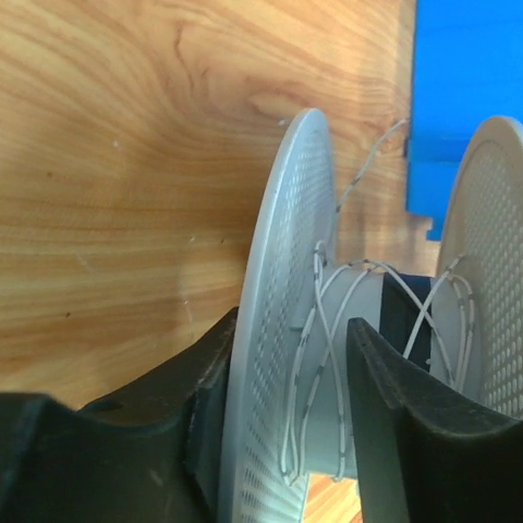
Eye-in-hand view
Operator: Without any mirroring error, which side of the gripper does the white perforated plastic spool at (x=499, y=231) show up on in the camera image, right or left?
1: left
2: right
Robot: 2
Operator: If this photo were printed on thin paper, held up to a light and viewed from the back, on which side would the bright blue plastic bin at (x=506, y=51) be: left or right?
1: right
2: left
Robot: 2
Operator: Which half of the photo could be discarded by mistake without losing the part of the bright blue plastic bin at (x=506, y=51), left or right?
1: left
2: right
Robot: 1
